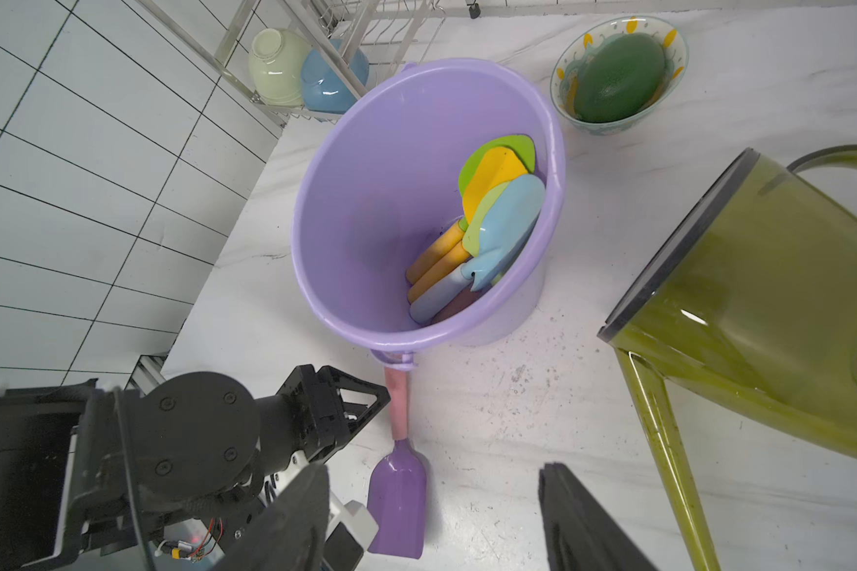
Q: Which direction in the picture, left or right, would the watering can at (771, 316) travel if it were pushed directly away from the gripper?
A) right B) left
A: A) right
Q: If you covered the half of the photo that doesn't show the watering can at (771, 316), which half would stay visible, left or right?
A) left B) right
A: B) right
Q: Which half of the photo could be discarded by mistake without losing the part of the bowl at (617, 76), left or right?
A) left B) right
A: A) left
